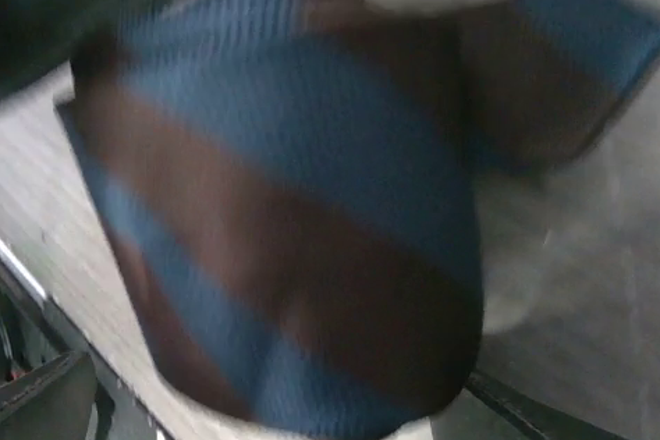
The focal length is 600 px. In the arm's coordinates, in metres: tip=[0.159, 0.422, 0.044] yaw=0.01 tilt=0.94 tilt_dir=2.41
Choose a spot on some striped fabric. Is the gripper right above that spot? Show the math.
Striped fabric: at (290, 117)
Going straight down, the gripper lands at: (338, 335)
Error right in the picture ≈ 0.038 m (measured in the arm's xy plane; from this camera angle, the point appears left of the landing spot)
Error up in the picture ≈ 0.060 m
Picture right, in the arm's axes = (cos(yaw), sin(yaw)) = (cos(0.01), sin(0.01)) = (1.000, 0.010)
Picture up, in the arm's axes = (-sin(yaw), cos(yaw)) = (-0.010, 1.000)
Move = error right * picture right + error up * picture up = 0.038 * (1.000, 0.010) + 0.060 * (-0.010, 1.000) = (0.037, 0.060) m
New position = tip + move = (0.159, 0.422) + (0.037, 0.060) = (0.196, 0.482) m
Length of the move = sqrt(0.037^2 + 0.060^2) = 0.070 m
Lined up (within 0.02 m)? 0.070 >= 0.02, so no
